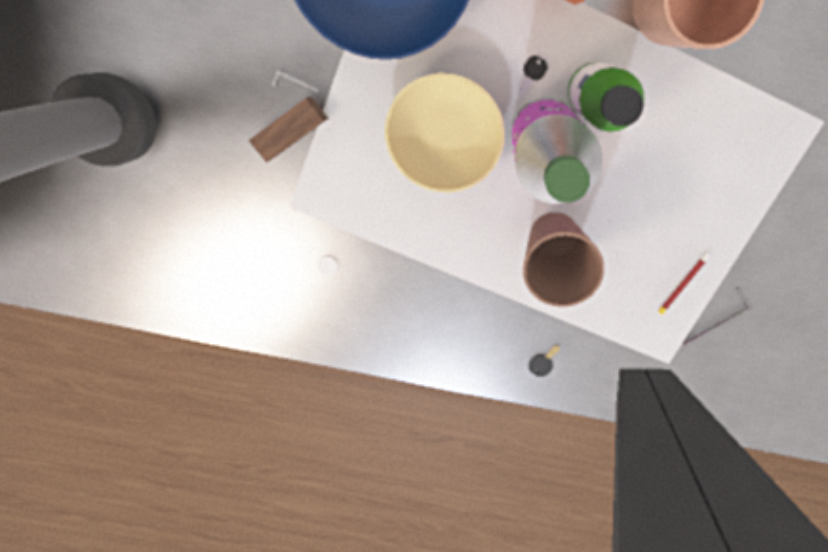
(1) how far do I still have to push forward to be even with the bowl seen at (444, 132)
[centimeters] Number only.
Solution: 38.8
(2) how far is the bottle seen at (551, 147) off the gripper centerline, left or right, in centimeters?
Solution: 0.8 left
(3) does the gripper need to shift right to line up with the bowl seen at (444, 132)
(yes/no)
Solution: no
